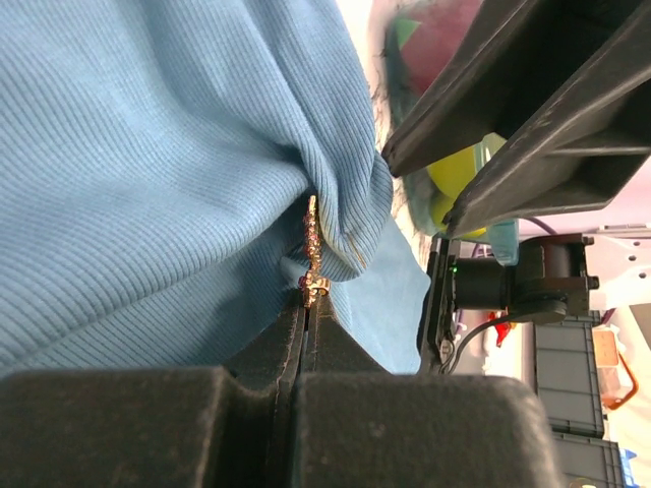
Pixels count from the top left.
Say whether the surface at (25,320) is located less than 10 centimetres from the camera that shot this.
yes
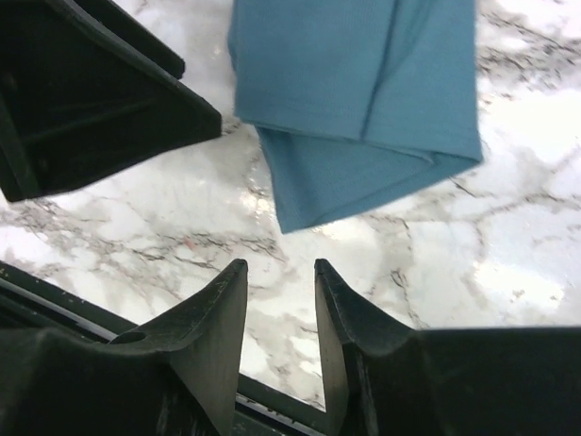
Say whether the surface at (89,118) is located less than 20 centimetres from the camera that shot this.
yes
